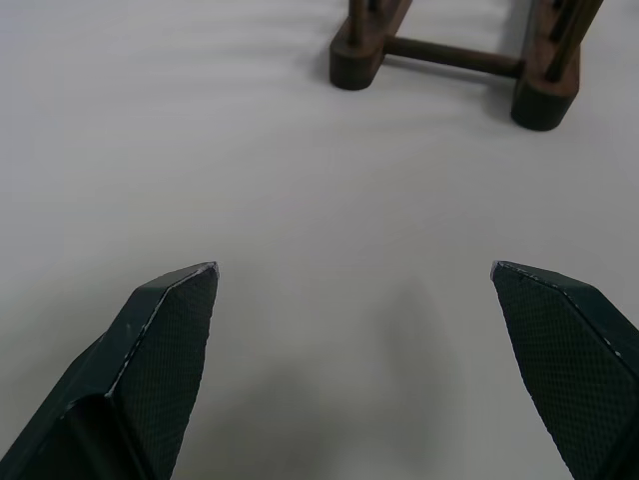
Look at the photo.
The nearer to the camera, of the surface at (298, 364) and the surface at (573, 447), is the surface at (573, 447).
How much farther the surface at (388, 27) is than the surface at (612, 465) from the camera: 15 cm.
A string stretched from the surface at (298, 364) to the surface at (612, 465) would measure 8 cm.
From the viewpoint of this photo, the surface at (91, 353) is 6 cm away.
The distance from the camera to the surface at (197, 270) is 9 cm.
